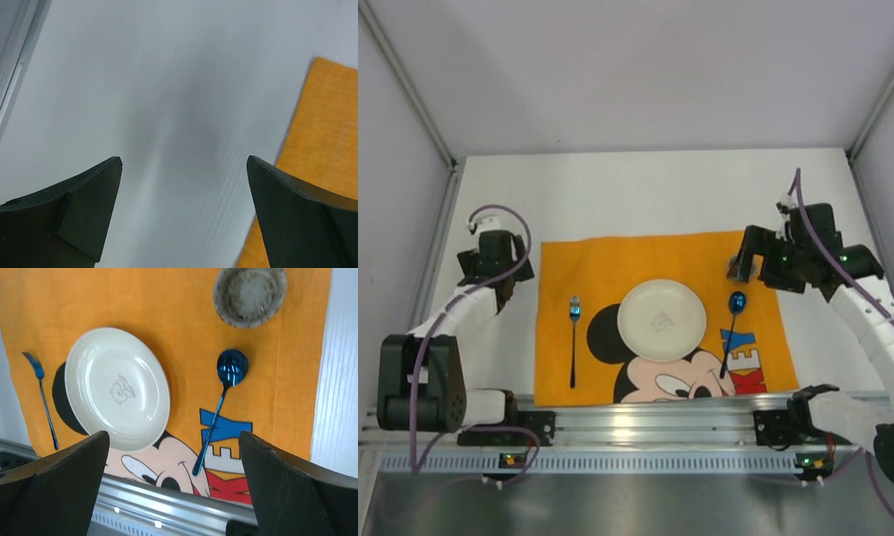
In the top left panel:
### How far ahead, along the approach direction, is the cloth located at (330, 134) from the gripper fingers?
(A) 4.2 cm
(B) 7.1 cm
A

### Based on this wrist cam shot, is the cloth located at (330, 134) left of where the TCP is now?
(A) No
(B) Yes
A

